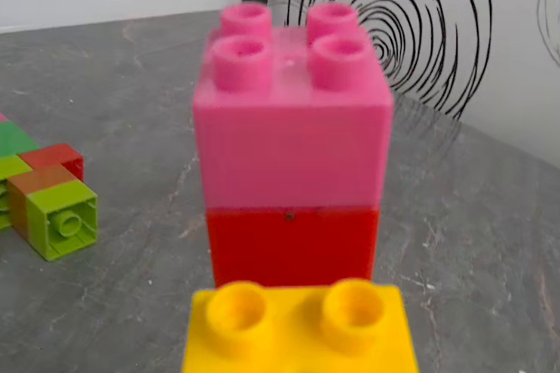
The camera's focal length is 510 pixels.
Between the pink square studded plastic brick at (289, 99) and the red plastic brick at (274, 247), the distance is 28 millimeters.
The pink square studded plastic brick at (289, 99) has a width of 31 millimeters.
The z-distance from the camera to the pink square studded plastic brick at (289, 99) is 81 millimeters.
